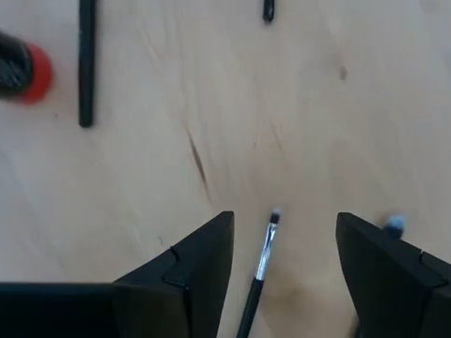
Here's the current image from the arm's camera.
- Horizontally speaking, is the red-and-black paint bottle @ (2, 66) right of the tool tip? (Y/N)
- N
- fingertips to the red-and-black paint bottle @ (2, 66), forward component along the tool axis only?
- around 4.6 cm
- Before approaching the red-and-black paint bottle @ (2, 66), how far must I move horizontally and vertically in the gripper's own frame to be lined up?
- 12.4 cm left, then 5.4 cm up
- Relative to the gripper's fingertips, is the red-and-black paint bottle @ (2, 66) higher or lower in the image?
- higher
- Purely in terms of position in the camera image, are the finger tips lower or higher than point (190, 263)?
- higher
